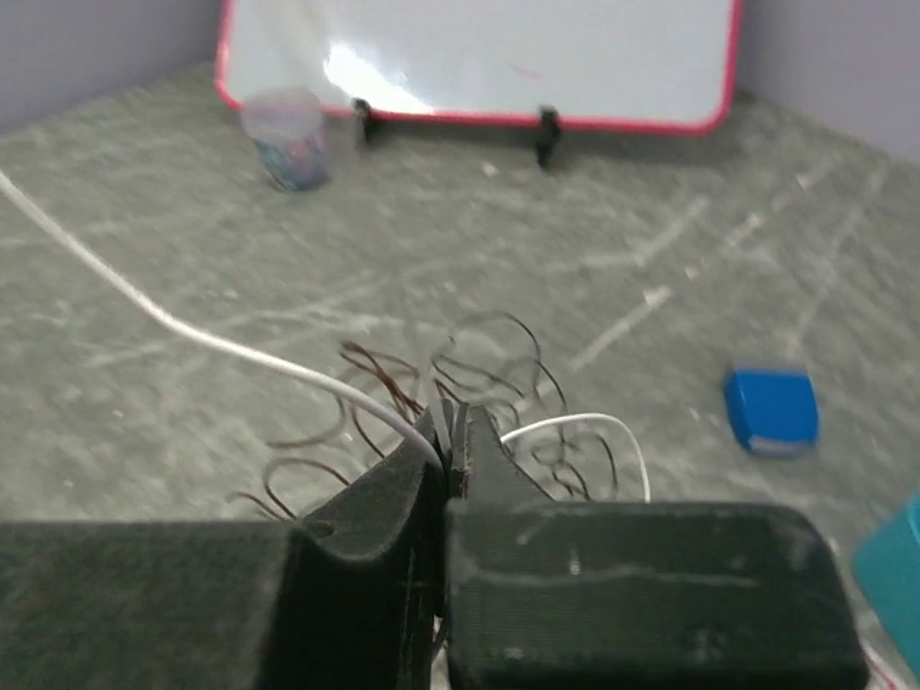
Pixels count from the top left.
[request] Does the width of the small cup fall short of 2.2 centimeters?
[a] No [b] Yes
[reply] a
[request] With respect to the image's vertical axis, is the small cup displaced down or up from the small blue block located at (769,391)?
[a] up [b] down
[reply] a
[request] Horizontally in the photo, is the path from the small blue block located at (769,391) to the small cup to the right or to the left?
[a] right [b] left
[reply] b
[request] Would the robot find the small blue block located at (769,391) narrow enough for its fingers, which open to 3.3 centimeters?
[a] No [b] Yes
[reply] a
